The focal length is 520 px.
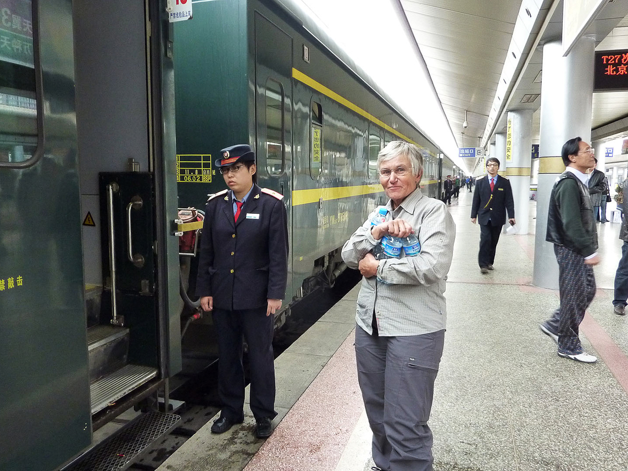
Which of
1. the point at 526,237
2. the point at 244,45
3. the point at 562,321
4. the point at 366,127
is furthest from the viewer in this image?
the point at 526,237

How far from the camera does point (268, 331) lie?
3.31 metres

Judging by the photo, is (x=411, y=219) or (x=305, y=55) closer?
(x=411, y=219)

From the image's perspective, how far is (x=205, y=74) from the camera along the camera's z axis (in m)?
4.09

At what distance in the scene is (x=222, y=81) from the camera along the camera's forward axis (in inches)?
158

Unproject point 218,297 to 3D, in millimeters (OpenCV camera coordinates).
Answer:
(-592, 381, 3226)

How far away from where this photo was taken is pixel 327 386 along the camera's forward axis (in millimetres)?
3947

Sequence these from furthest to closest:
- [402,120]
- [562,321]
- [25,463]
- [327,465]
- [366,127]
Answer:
[402,120], [366,127], [562,321], [327,465], [25,463]

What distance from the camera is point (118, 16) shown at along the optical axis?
9.86ft

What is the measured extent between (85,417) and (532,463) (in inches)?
93.2

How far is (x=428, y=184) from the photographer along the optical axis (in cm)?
1762

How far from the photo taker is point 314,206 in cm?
548

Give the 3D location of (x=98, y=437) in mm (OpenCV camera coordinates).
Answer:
(-1411, 1325, 3394)

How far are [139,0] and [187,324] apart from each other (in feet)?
6.86

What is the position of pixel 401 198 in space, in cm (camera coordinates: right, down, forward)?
(41, -17, 245)

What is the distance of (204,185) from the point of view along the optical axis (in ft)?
13.6

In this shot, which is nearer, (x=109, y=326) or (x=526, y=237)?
(x=109, y=326)

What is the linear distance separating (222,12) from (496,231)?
248 inches

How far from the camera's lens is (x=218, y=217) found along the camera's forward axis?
3.23 metres

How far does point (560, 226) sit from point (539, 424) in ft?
5.82

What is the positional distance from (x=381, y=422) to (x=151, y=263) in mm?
1554

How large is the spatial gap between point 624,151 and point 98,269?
44.9 meters

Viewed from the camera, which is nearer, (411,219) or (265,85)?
(411,219)
